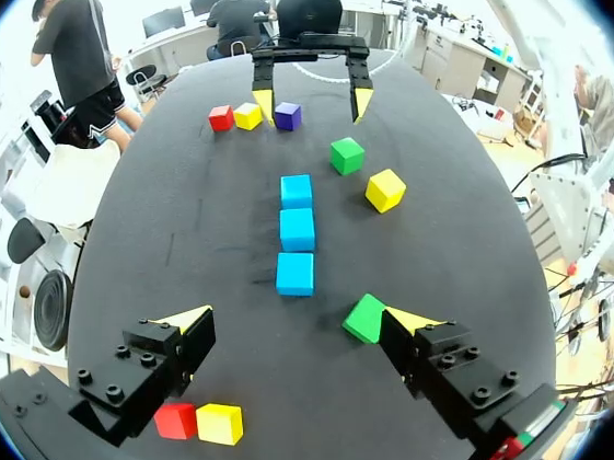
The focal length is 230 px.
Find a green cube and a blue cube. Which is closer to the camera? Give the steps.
Green cube: pixel (347, 152), depth ≈ 25.1 cm
Blue cube: pixel (297, 267), depth ≈ 18.8 cm
Depths: 18.8 < 25.1
Closer: blue cube
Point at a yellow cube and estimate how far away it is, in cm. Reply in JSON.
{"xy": [386, 188], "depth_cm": 22.1}
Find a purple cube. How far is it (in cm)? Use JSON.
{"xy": [289, 114], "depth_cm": 29.8}
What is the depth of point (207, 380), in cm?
16.6
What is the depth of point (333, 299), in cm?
20.2
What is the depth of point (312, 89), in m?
0.391
